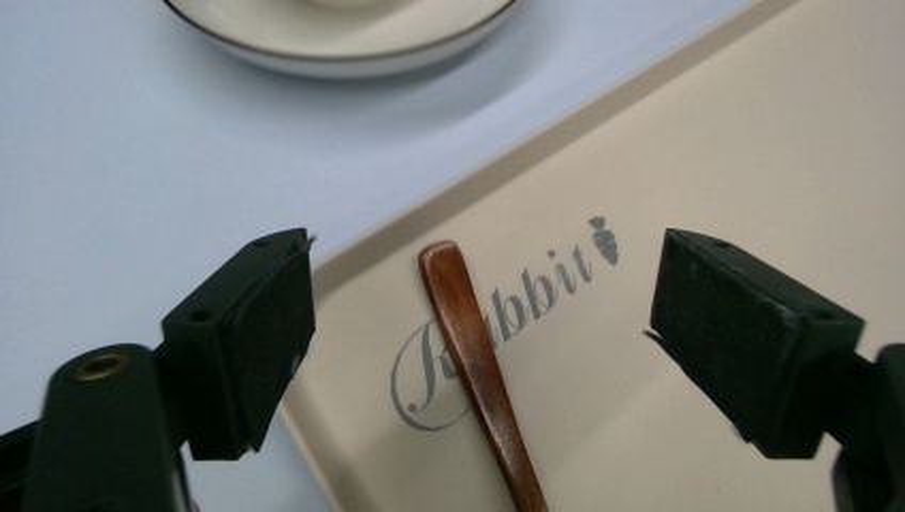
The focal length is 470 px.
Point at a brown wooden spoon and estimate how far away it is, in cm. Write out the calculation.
Position in the image: (477, 361)
Edge pixels: (465, 385), (501, 373)
Apparent size = sqrt((501 - 465)**2 + (385 - 373)**2) = 38 px
Physical size ~ 1.3 cm
Distance from the camera = focal length * physical size / apparent size = 470 * 1.3 / 38 = 16.1 cm
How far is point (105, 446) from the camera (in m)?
0.052
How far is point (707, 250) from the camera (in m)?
0.088
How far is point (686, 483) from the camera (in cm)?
14.4
